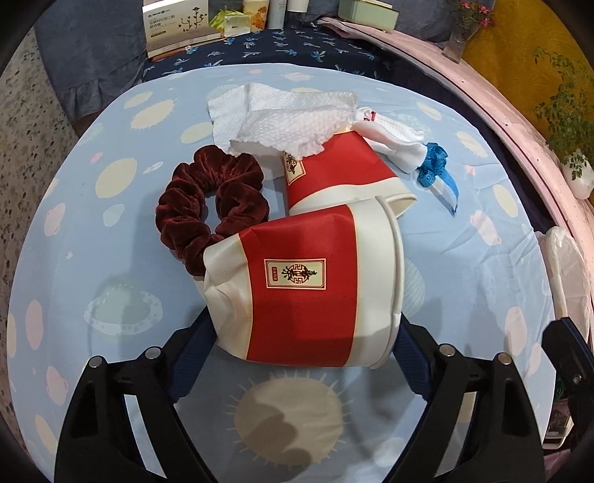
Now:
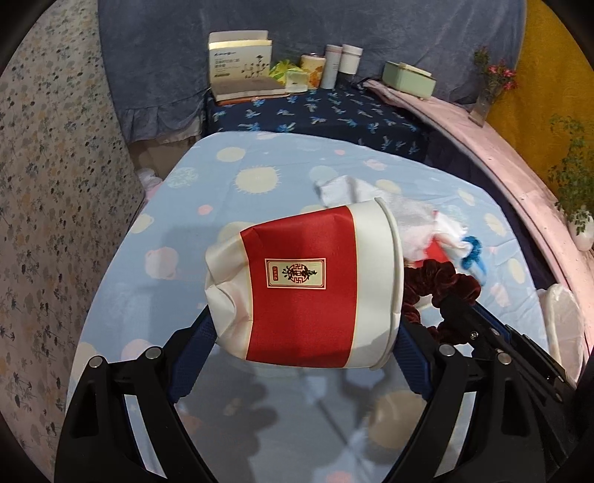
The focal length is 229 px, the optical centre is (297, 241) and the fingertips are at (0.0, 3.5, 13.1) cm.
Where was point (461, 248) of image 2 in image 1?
[411, 152]
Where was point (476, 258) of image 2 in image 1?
[441, 173]
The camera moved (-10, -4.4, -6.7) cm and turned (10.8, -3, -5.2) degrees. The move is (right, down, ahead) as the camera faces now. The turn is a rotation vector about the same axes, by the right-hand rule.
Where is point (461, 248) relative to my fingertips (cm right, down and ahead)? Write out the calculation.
Same point in image 1: (411, 152)
Lens distortion: too large to triangulate
Depth ≈ 23.7 cm
Right of the camera ≈ 20.9 cm
Down from the camera ≈ 1.0 cm
Offset = (right, down, depth) − fingertips = (20.9, 1.0, 23.7) − (0.0, 3.5, 13.1) = (20.9, -2.5, 10.6) cm
Would closing now pinch that exact spot? no
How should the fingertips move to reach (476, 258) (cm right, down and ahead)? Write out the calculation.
Same point in image 1: (441, 173)
Lens distortion: too large to triangulate
Depth ≈ 24.1 cm
Right of the camera ≈ 24.3 cm
Down from the camera ≈ 2.4 cm
Offset = (right, down, depth) − fingertips = (24.3, 2.4, 24.1) − (0.0, 3.5, 13.1) = (24.3, -1.1, 11.0) cm
Would closing now pinch that exact spot? no
